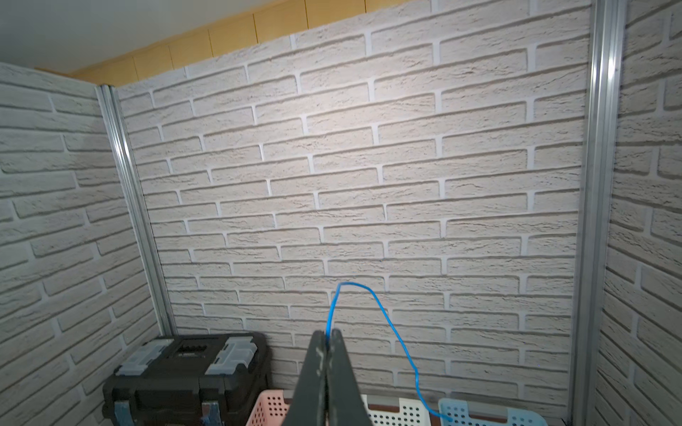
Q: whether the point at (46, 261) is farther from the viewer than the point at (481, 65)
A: Yes.
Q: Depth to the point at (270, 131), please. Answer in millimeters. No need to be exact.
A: 650 millimetres.
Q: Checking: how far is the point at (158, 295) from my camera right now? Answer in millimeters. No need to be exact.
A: 838 millimetres.
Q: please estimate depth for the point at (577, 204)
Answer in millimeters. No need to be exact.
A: 514 millimetres.
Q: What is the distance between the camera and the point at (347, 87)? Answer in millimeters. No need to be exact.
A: 581 millimetres.
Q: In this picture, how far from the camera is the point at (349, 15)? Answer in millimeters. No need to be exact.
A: 591 millimetres.
